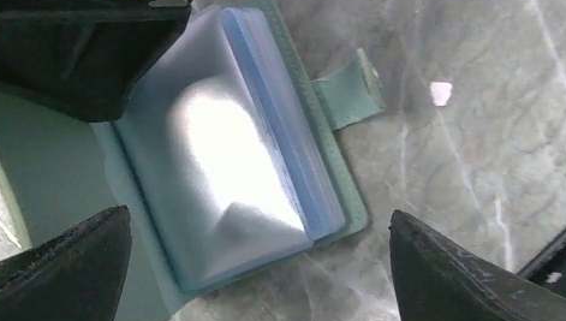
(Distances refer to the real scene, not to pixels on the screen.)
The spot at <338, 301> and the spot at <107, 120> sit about 4.5 inches from each other.
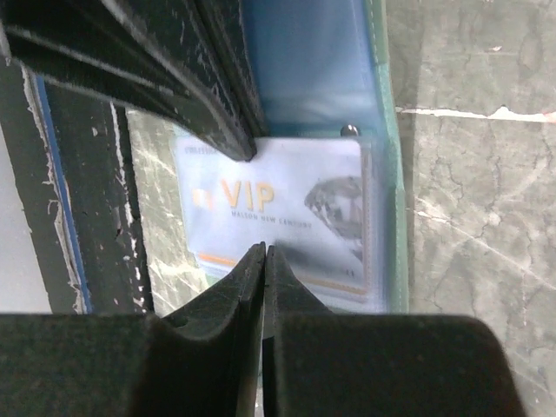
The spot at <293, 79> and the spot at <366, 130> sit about 1.3 inches from each other.
